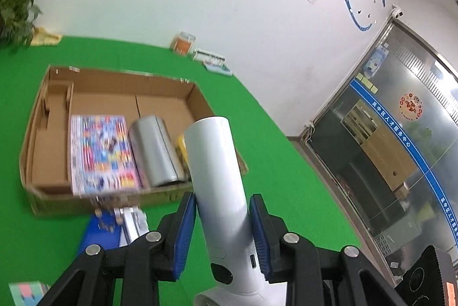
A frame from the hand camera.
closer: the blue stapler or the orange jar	blue stapler
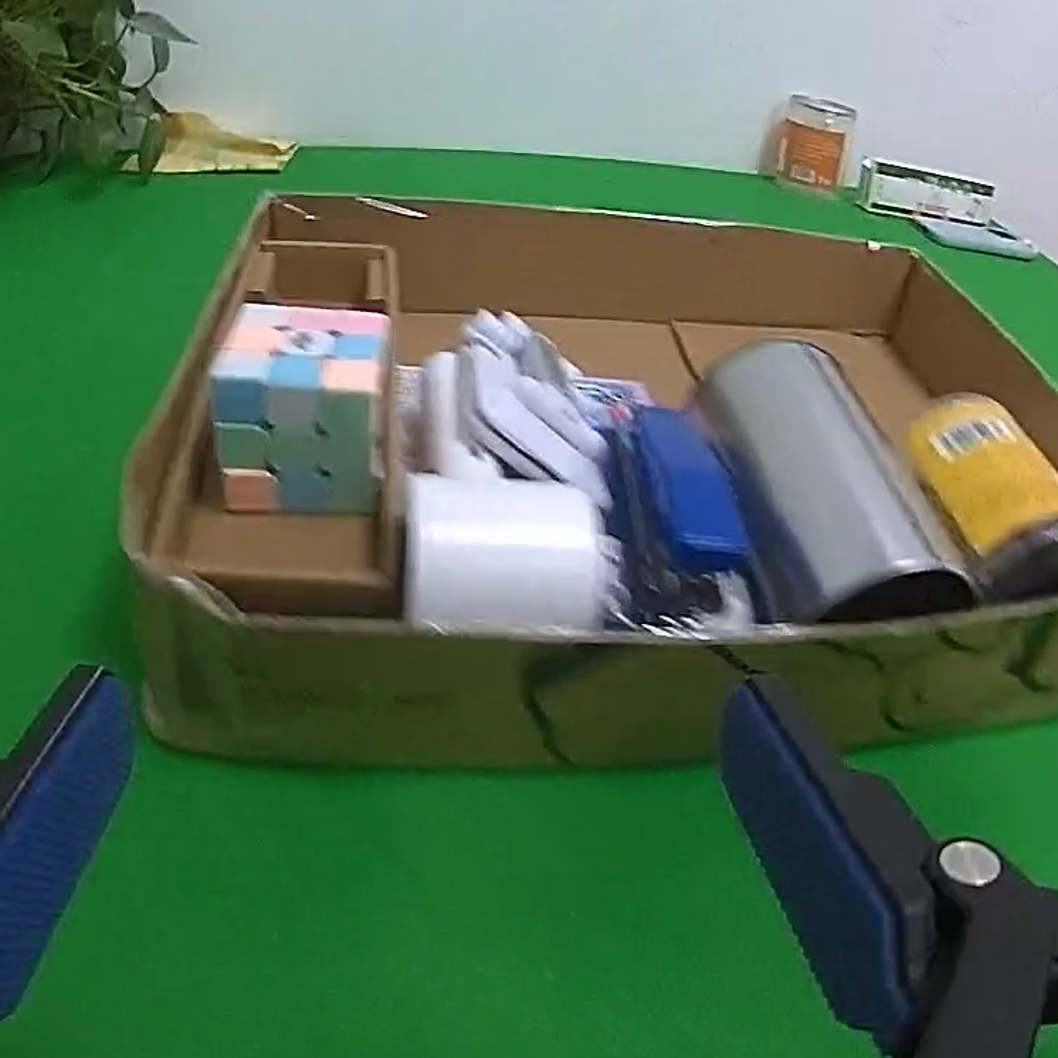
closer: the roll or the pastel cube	roll
